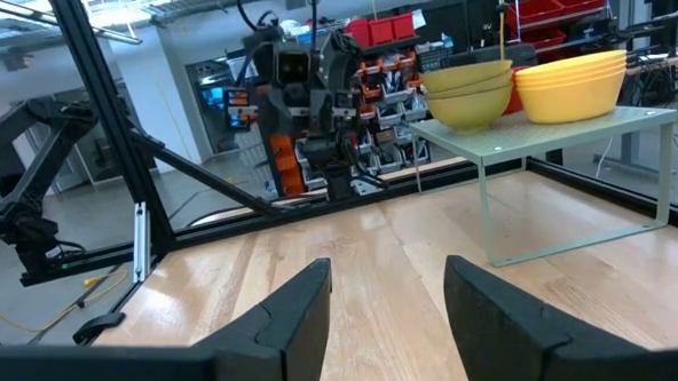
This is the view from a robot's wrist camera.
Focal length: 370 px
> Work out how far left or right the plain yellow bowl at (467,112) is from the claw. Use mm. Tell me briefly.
Probably 143 mm right.
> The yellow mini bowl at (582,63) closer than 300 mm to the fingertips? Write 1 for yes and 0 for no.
0
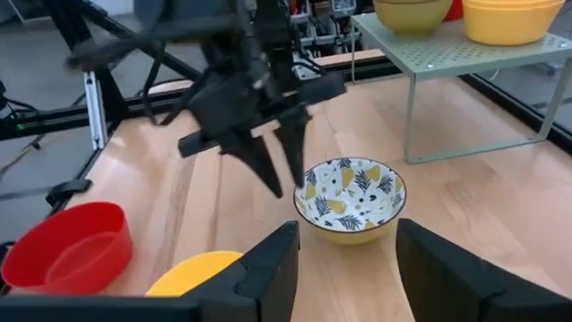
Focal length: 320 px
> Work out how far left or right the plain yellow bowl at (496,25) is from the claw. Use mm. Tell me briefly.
Probably 209 mm right.
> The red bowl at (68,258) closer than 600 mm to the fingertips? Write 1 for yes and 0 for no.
1
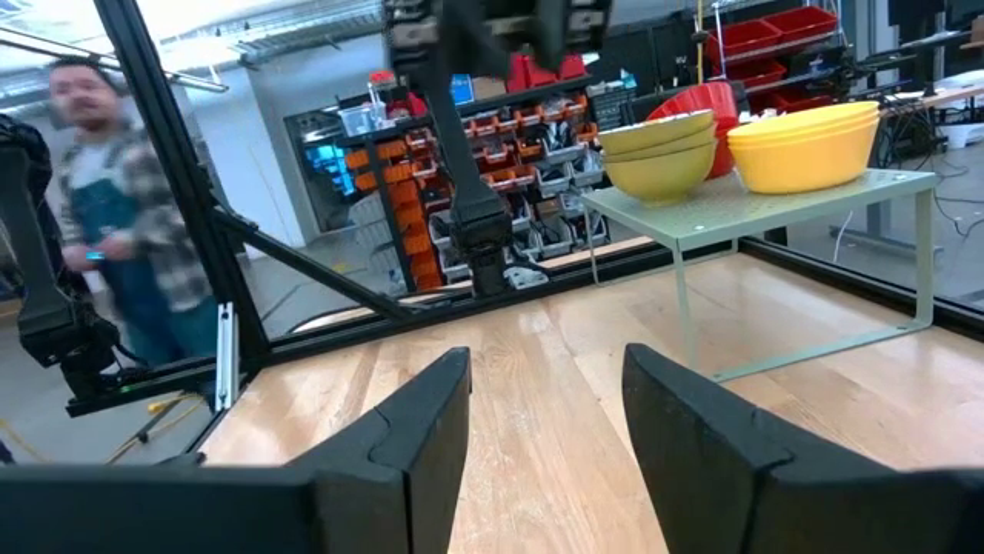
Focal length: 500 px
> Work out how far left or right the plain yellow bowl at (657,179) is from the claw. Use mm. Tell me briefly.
Probably 149 mm right.
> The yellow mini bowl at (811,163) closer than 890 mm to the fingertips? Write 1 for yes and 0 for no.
1
